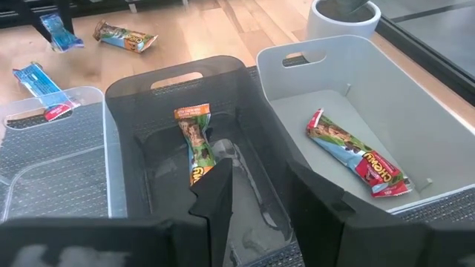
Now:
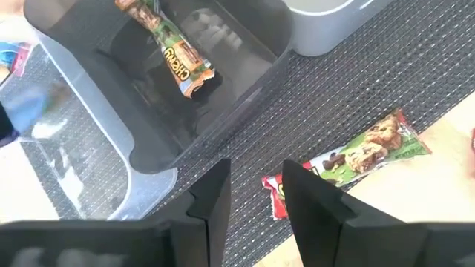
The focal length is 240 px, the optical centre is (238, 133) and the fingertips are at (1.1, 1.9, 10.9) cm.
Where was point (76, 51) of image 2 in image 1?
[120, 127]
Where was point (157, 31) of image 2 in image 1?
[197, 149]
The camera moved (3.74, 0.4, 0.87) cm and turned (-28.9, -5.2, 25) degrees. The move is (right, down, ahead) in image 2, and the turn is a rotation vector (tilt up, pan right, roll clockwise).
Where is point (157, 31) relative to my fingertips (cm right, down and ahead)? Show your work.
In image 1: (197, 149)
Lens distortion: small
Corrected for the turn = (197, 149) rotated by (28.9, 5.2, -25) degrees = (200, 38)
Disparity in x = 200 - 157 = 43 px
Pixels from centre = 200 - 238 = -38 px
Depth = (focal length · move right - pixels from centre · move ahead) / disparity = (240 · 3.74 - (-38) · 0.87) / 43 = (897.6 - (-33.06)) / 43 = 930.66 / 43 = 21.6 cm
Right of the camera = (x - centre x) · depth / focal length = (157 - 238) · 21.6 / 240 = -7.3 cm
Down from the camera = (y - centre y) · depth / focal length = (31 - 133) · 21.6 / 240 = -9.2 cm
Offset = (right, down, depth) - fingertips = (-7.3, -9.2, 21.6) - (1.1, 1.9, 10.9) = (-8.4, -11.1, 10.7) cm
Between the fingers? no
